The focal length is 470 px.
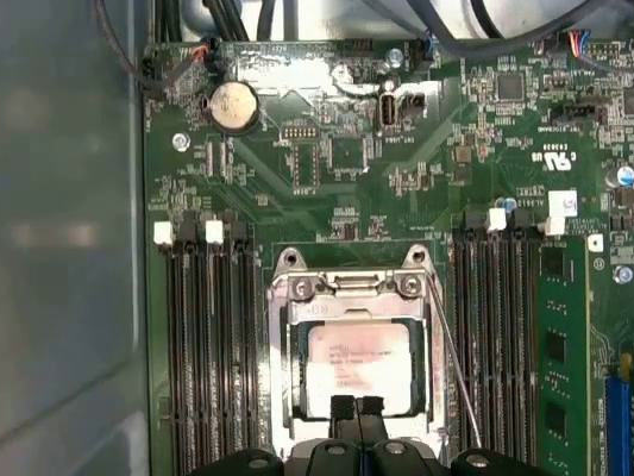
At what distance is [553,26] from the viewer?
0.646 feet

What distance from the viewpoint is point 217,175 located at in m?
0.206

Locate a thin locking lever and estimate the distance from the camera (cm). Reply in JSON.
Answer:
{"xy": [466, 401], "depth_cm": 20.2}

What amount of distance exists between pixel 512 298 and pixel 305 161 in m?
0.108

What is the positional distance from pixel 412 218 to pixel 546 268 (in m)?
0.059

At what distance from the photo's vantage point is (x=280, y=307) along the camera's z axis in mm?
202

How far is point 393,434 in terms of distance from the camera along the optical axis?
0.198 meters

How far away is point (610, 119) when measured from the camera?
0.207m

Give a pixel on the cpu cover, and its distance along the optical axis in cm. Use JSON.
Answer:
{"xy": [284, 349], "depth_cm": 20.2}

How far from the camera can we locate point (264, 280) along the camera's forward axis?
0.674ft

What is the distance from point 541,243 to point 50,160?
0.601ft

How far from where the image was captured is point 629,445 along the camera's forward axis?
0.195 metres

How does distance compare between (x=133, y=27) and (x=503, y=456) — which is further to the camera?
(x=133, y=27)

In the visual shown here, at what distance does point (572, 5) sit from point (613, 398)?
0.603ft

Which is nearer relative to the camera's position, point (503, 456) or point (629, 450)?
point (503, 456)

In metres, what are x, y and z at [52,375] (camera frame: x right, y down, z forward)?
(-0.076, 0.040, 0.138)

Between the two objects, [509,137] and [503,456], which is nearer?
[503,456]

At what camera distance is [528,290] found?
201 millimetres

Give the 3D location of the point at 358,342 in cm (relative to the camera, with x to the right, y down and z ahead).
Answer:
(1.8, 4.4, 19.8)
